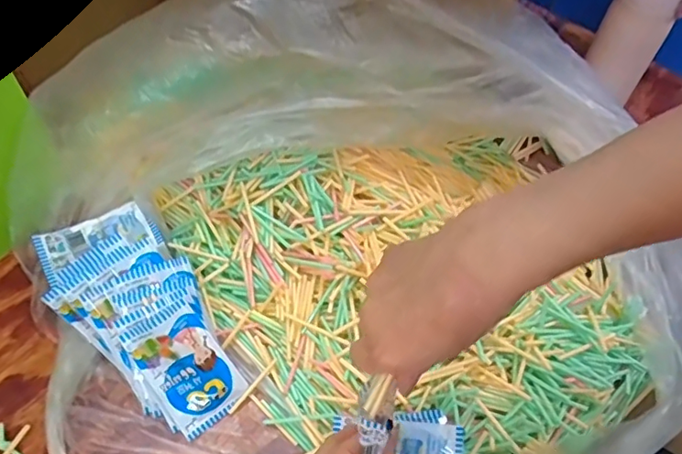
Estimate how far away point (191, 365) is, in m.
0.44
